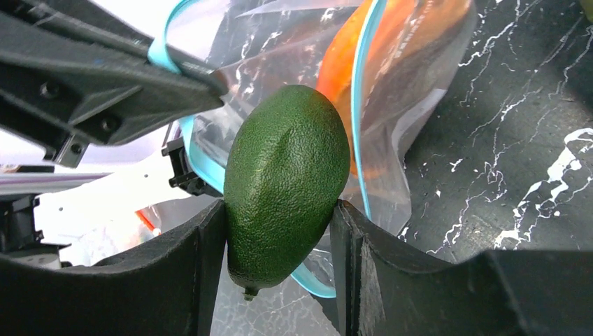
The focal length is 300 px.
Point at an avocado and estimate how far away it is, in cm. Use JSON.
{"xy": [289, 154], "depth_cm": 12.2}
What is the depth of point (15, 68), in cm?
12.8
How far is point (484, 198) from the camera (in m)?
0.295
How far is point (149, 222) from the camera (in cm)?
70.8
